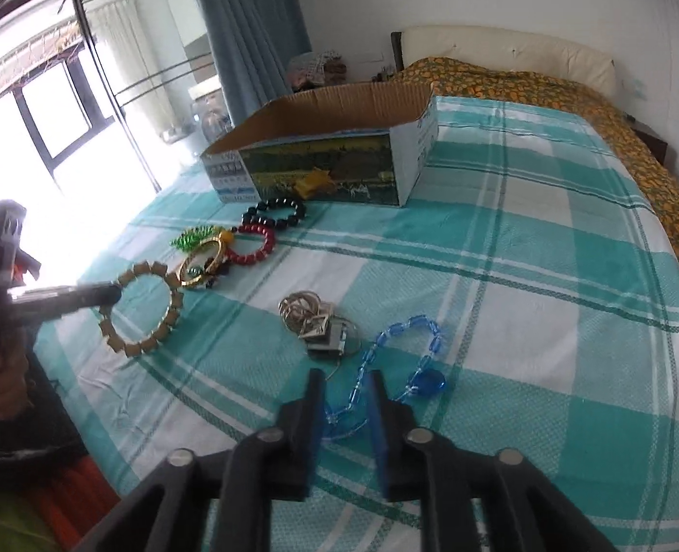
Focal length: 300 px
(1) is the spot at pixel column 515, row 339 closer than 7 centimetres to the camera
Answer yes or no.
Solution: No
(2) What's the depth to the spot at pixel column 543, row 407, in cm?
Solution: 13.1
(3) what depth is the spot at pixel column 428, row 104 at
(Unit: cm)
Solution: 27.9
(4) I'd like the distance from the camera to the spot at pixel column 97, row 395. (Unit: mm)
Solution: 209
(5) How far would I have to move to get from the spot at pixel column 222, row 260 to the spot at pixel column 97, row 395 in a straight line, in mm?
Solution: 199
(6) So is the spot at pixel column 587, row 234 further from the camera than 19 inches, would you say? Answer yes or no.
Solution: No
